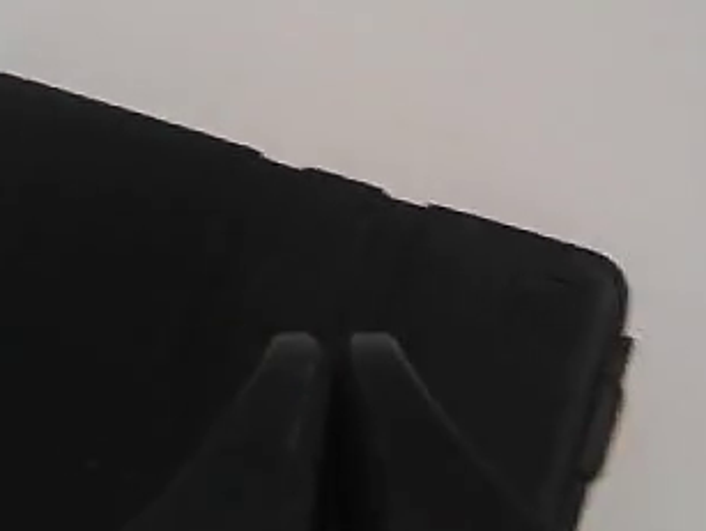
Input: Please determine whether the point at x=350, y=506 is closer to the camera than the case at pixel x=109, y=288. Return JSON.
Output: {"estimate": true}
